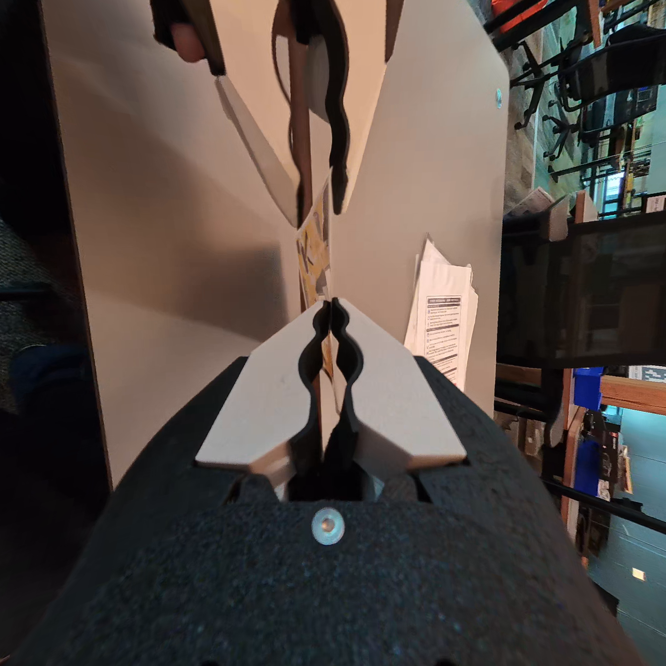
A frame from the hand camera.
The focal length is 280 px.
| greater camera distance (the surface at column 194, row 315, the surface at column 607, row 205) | the surface at column 607, row 205 |
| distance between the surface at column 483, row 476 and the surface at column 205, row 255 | 21.7 cm |
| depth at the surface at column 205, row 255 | 21.1 cm |
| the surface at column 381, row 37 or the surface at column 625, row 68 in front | the surface at column 381, row 37 |
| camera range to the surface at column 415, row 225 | 40.2 cm |
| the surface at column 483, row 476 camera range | 6.1 cm |
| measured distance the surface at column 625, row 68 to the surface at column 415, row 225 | 332.8 cm |
